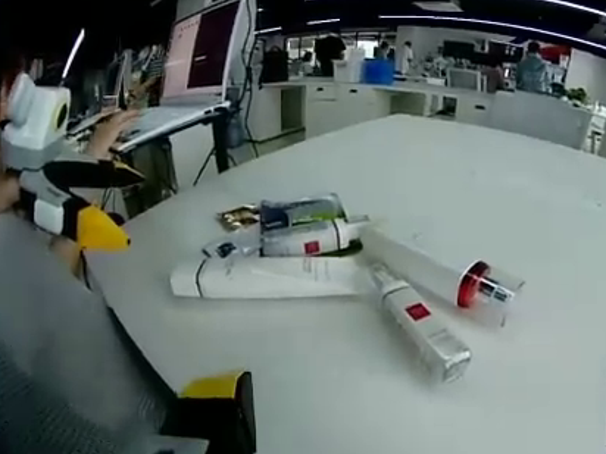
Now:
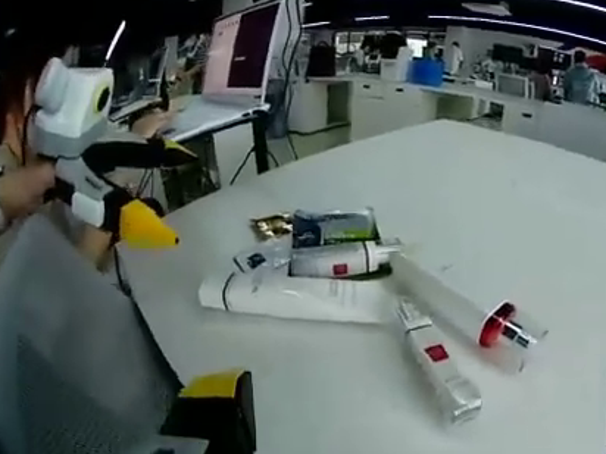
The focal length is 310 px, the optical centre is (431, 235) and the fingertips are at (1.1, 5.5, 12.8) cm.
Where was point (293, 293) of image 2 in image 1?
[267, 273]
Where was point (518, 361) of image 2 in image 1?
[499, 316]
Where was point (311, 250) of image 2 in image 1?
[281, 232]
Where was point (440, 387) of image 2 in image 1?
[423, 344]
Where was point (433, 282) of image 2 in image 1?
[404, 250]
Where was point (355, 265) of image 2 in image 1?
[326, 242]
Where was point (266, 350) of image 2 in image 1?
[245, 331]
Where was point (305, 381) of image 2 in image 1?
[286, 356]
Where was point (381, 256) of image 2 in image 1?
[351, 232]
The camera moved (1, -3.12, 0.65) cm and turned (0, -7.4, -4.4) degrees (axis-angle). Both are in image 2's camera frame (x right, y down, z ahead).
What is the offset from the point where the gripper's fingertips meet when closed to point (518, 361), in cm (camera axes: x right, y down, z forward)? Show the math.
Match in image 1: (499, 316)
Lens distortion: too large to triangulate
Estimated depth ≈ 25.4 cm
Right of the camera ≈ 7.8 cm
Down from the camera ≈ 11.2 cm
From the fingertips = (right, down, depth) - fingertips = (7.8, 11.2, 25.4) - (1.1, 5.5, 12.8) = (6.7, 5.7, 12.6) cm
Between the fingers? no
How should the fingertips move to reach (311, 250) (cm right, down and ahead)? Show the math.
Match in image 1: (281, 232)
Lens distortion: too large to triangulate
Estimated depth ≈ 31.2 cm
Right of the camera ≈ -12.8 cm
Down from the camera ≈ 1.6 cm
From the fingertips = (right, down, depth) - fingertips = (-12.8, 1.6, 31.2) - (1.1, 5.5, 12.8) = (-13.9, -3.9, 18.4) cm
Between the fingers? no
